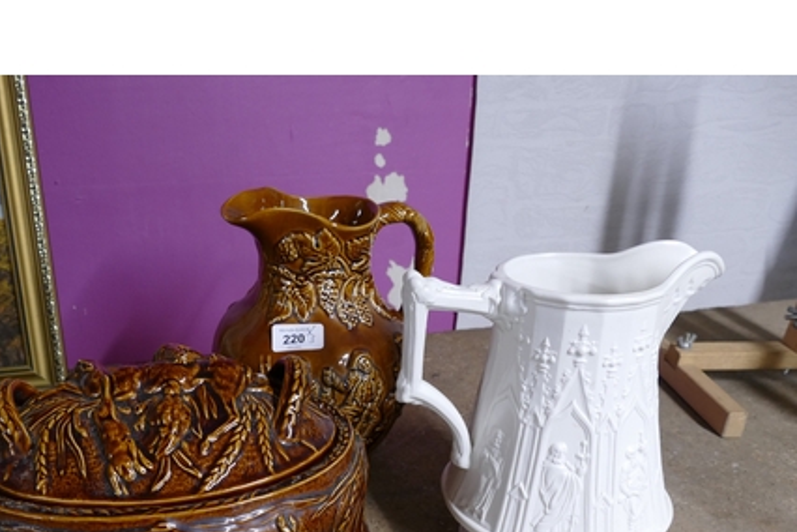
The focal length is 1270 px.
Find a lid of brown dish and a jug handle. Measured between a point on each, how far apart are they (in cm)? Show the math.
Lid of brown dish: at (152, 429), depth ≈ 78.0 cm
Jug handle: at (418, 339), depth ≈ 85.3 cm
Gap in the image plane ≈ 17.8 cm
Depth gap = 85.3 - 78.0 = 7.3 cm
Distance = sqrt(gap in the image plane^2 + depth gap^2) = sqrt(17.8^2 + 7.3^2) = 19.2 cm
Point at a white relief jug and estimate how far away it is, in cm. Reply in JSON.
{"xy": [562, 414], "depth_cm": 82.3}
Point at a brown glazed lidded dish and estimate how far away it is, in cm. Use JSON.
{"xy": [163, 523], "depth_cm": 75.3}
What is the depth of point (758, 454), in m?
1.105
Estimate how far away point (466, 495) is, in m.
0.887
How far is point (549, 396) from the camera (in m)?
0.822
